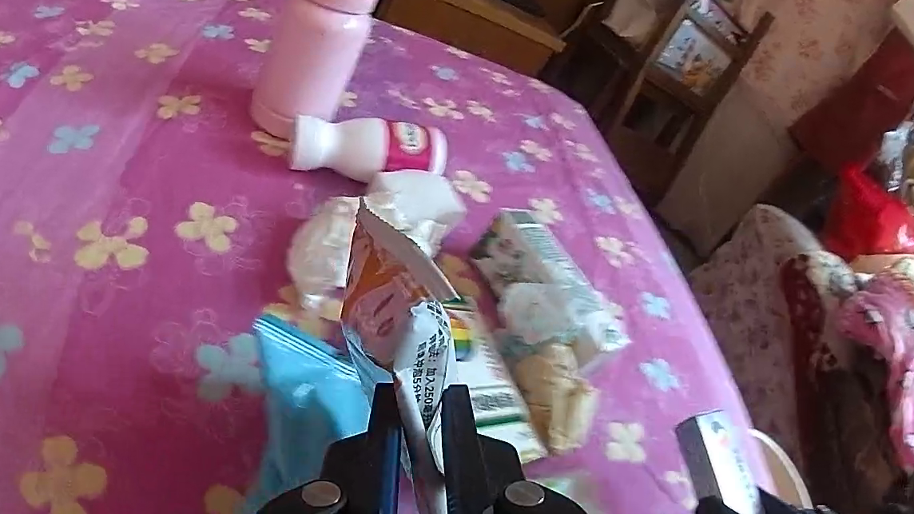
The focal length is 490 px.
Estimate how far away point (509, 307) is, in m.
0.284
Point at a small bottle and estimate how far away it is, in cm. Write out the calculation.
Position in the image: (360, 149)
Endpoints: (367, 181), (370, 118)
Span in the image = √((370 − 367)² + (181 − 118)²) = 63 px
Actual span ≈ 4.5 cm
Depth = focal length × actual span / span in the image = 490 × 4.5 / 63 = 35.0 cm
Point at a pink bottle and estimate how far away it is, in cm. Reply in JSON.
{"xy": [325, 22], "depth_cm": 29.4}
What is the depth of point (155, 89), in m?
0.337
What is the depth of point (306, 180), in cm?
33.8
